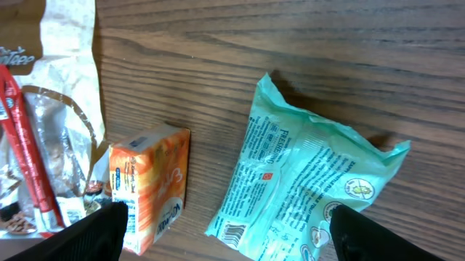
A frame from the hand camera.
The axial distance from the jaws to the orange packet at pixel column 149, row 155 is 41 millimetres.
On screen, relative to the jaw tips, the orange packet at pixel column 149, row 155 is higher.
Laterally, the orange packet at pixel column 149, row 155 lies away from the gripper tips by 45 millimetres left.
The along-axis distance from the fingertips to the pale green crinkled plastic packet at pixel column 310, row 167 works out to 30 millimetres.
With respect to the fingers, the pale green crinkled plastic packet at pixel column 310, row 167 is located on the right.
